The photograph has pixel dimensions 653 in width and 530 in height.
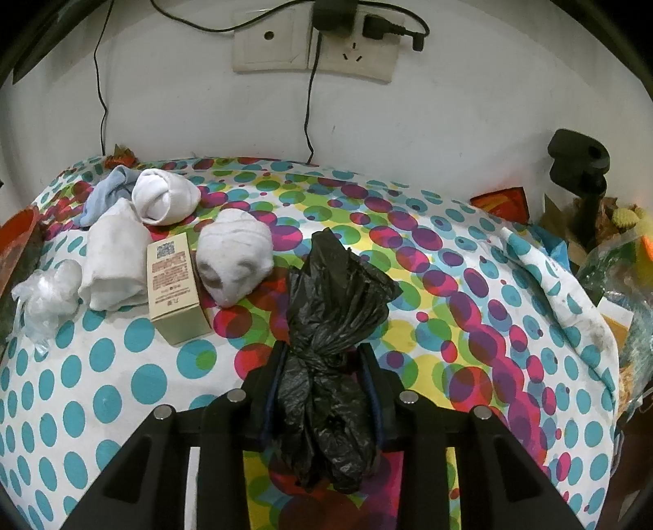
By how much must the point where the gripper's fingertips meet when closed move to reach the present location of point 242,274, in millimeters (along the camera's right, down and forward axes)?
(-44, -40, 2)

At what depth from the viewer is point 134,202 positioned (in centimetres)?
16.2

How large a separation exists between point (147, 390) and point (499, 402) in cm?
20.6

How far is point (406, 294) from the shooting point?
0.536ft

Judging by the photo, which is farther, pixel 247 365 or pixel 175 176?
pixel 175 176

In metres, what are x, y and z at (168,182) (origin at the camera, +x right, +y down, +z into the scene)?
(-0.125, -0.081, 0.165)

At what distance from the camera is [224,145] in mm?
269

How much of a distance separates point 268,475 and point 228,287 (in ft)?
0.32

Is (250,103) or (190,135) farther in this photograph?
(190,135)

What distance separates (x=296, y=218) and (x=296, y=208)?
0.045 ft

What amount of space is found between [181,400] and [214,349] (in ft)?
0.12

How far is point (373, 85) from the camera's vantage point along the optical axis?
0.19m

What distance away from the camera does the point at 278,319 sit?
14.3 cm

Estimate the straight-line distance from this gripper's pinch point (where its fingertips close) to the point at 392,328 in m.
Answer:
0.04

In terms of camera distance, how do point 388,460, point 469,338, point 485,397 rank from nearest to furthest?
point 388,460
point 485,397
point 469,338

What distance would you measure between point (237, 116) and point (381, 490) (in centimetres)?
35.5

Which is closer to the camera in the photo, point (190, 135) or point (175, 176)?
point (175, 176)

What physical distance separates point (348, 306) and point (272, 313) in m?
0.06

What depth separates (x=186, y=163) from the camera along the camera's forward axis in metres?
0.27

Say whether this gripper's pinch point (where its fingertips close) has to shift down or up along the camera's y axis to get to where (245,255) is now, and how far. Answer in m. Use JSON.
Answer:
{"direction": "up", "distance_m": 0.050}

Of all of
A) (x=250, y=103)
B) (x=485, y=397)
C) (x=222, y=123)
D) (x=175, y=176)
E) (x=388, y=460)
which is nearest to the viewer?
(x=388, y=460)

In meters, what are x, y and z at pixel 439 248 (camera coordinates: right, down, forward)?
(0.102, -0.029, 0.199)

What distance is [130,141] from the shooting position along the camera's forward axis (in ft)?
0.86

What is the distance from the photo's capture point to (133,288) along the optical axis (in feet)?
0.39

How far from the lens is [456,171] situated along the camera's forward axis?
0.801ft

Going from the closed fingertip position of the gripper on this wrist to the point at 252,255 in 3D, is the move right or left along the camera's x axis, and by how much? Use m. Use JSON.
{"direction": "left", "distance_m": 0.039}

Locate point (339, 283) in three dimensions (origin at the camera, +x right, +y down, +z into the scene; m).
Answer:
(0.008, 0.001, 0.106)
